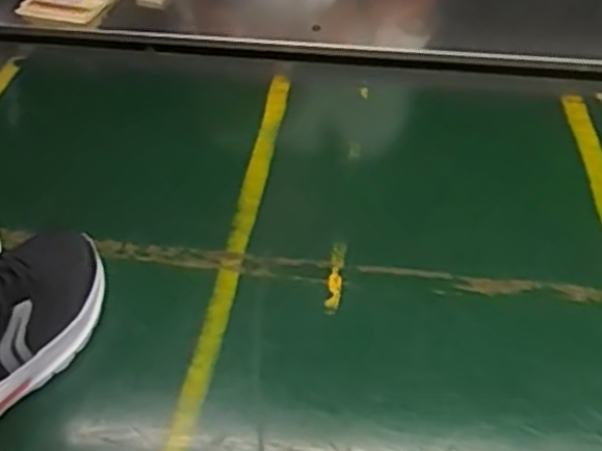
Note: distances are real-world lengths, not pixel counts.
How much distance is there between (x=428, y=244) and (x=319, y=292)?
0.186 metres

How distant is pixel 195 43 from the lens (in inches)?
38.71

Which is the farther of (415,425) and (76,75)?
(76,75)

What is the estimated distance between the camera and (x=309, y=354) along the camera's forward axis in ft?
2.043

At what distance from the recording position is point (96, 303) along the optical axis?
626 millimetres

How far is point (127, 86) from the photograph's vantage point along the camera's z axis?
3.241ft

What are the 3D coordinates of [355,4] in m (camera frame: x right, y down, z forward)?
(0.083, -0.346, 1.220)

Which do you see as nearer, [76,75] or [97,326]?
[97,326]

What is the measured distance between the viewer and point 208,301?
0.660 m

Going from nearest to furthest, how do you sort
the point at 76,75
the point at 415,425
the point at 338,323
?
the point at 415,425, the point at 338,323, the point at 76,75

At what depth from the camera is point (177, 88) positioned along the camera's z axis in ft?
3.231

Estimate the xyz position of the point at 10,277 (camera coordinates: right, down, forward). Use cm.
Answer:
(-21.0, 3.8, 56.0)

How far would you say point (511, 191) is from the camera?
83.5cm

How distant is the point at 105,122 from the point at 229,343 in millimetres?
464

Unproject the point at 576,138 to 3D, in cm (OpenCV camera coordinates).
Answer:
(29.8, -9.6, 87.4)

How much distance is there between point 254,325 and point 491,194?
1.072 feet

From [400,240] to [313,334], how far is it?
222 millimetres

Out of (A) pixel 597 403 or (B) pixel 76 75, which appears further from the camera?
(B) pixel 76 75

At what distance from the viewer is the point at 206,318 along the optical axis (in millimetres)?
645

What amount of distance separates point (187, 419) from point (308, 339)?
11.7cm

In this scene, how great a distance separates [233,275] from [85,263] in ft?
0.429

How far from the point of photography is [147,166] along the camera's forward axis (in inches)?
39.43

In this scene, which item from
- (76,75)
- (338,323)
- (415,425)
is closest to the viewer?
(415,425)
